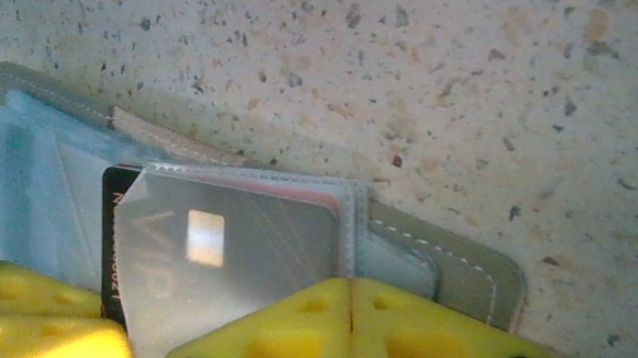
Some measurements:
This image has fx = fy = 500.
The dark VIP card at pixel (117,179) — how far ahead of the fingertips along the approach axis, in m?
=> 0.026
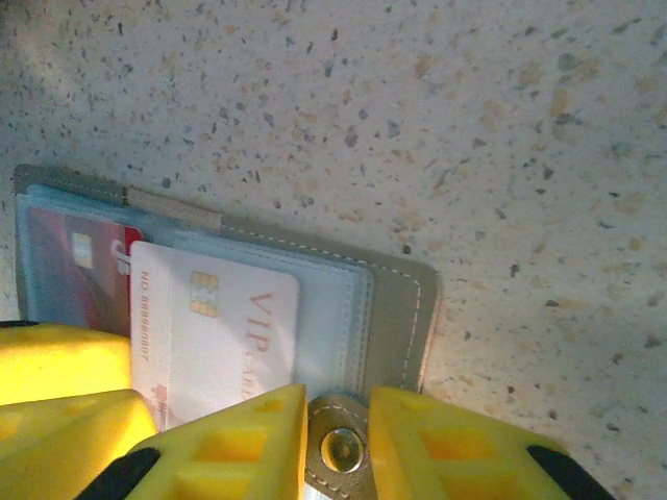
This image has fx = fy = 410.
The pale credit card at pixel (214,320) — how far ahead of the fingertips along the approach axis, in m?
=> 0.020
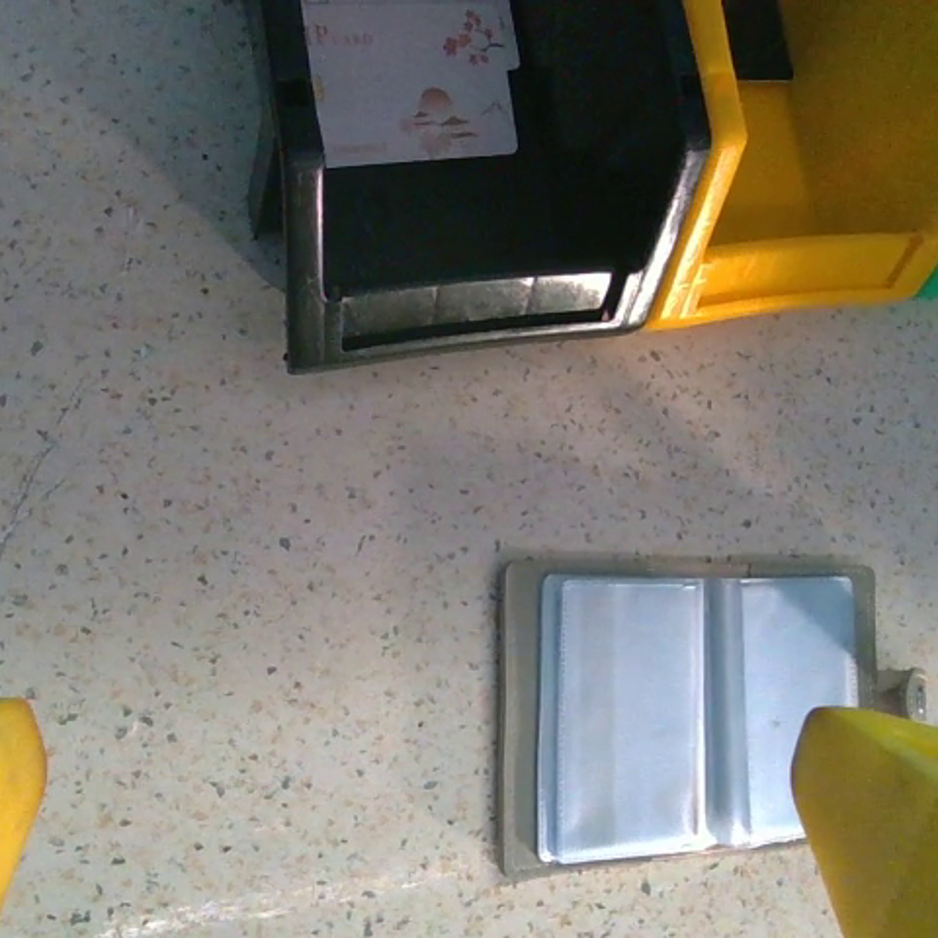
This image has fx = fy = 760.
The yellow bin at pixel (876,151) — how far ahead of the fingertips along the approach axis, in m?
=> 0.239
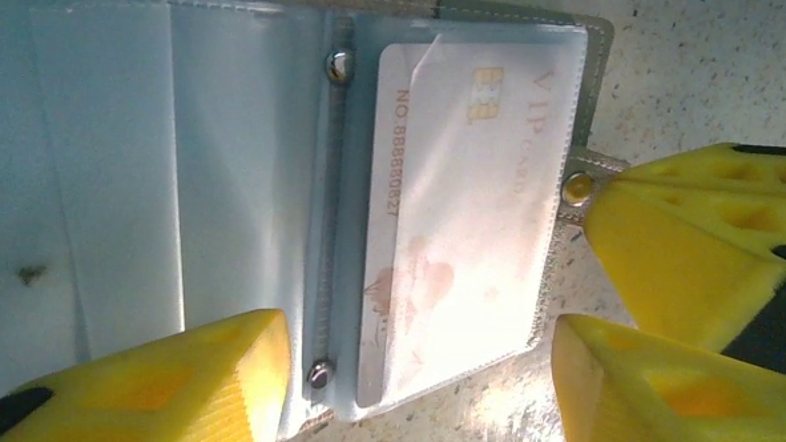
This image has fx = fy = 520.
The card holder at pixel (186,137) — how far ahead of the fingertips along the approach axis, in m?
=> 0.009
